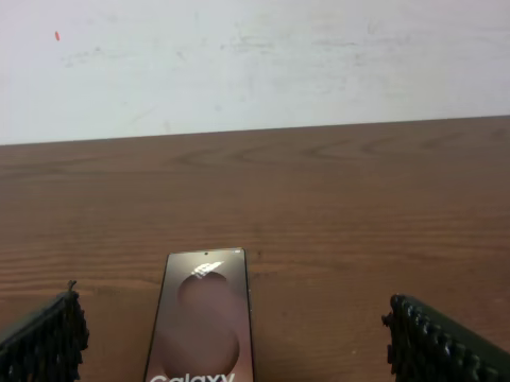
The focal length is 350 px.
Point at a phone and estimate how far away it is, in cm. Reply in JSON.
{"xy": [202, 339], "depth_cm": 26.5}
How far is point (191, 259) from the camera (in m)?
0.339
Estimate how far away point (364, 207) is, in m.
0.410
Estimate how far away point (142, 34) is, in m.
0.518
